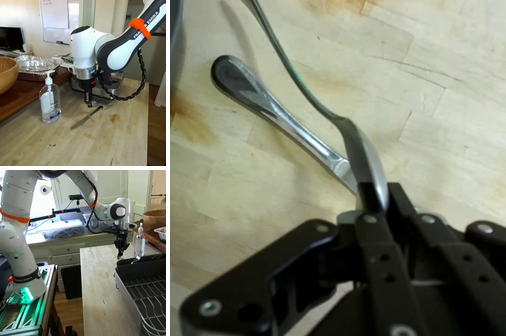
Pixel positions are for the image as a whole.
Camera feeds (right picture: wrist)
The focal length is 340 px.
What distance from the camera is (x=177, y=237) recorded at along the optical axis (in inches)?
11.01

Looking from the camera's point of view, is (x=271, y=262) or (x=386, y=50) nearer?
(x=271, y=262)

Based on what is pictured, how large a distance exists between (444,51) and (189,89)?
0.616 feet

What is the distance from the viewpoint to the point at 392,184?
0.543 ft

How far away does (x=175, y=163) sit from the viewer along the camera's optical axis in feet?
0.88

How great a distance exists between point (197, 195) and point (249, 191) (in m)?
0.04

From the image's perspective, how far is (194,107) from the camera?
10.16 inches

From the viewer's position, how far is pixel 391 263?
0.314 feet

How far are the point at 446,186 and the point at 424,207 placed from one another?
22 millimetres

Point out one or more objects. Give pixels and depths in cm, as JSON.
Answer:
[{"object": "spoon", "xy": [356, 147], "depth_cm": 16.5}, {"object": "knife", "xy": [294, 128], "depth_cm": 25.4}, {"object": "wooden table", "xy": [480, 140], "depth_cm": 25.0}]

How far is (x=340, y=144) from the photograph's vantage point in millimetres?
258

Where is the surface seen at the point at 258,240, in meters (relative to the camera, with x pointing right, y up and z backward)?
(-0.066, -0.059, -0.276)

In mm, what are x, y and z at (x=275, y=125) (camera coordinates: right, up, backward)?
(-48, 32, -256)

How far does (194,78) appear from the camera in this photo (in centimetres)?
25.4

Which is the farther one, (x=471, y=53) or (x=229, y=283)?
(x=471, y=53)

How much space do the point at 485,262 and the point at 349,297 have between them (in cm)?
3.9

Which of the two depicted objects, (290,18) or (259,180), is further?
(259,180)

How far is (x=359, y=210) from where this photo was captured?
15.0 cm
